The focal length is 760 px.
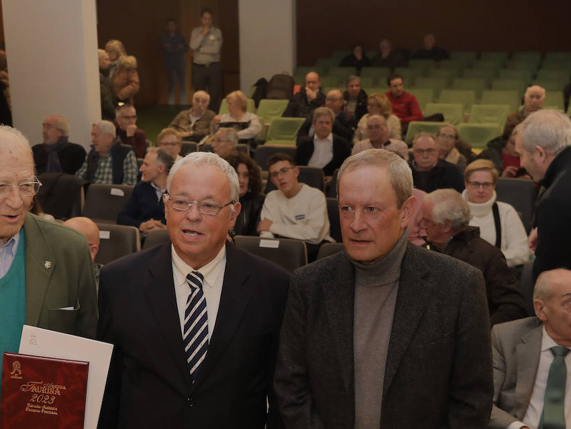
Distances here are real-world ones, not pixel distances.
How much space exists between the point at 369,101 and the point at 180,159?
6.35 meters

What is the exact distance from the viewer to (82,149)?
693 cm

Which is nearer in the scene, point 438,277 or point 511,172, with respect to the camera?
point 438,277

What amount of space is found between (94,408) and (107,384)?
0.23 ft

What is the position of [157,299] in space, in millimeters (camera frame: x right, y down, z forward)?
(-304, 201, 1772)

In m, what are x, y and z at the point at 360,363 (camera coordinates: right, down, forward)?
(0.17, 0.34, 1.72)

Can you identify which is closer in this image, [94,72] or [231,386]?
[231,386]

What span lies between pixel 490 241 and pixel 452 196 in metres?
0.94

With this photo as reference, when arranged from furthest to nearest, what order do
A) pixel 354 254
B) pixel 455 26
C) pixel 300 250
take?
pixel 455 26
pixel 300 250
pixel 354 254

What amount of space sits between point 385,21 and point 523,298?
41.0ft

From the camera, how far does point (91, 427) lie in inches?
69.9

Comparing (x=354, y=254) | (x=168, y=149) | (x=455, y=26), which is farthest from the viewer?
(x=455, y=26)

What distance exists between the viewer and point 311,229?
16.7 feet

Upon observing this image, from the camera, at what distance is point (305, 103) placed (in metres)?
9.15

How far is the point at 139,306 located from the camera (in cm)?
177

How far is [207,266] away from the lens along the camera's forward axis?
71.5 inches

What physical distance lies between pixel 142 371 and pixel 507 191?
4140 millimetres

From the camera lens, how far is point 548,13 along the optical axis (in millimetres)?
14513

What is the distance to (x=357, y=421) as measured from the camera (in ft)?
5.65

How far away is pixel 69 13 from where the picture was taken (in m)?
7.22

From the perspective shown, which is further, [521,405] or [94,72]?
[94,72]

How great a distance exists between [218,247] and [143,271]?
0.62ft

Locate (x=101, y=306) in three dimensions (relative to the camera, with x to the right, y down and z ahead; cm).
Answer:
(-45, 23, 183)
